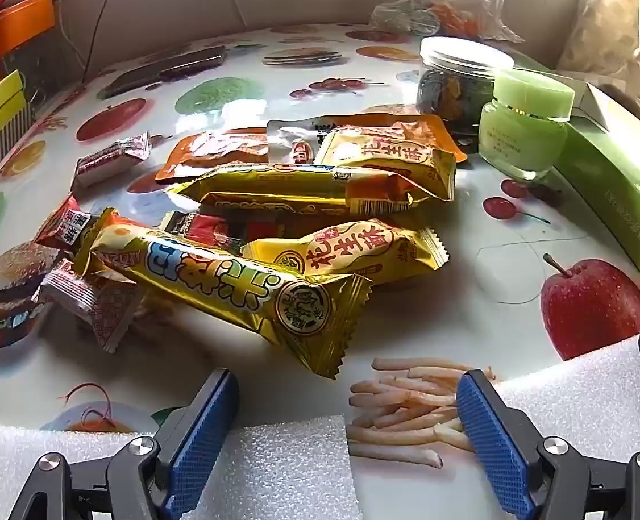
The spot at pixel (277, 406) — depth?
115mm.

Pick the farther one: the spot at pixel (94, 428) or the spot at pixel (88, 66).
The spot at pixel (88, 66).

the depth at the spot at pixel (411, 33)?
459mm.

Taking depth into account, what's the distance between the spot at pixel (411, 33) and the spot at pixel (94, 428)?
601mm.

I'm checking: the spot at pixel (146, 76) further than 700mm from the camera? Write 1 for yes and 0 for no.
0

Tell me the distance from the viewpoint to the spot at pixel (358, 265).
133mm.

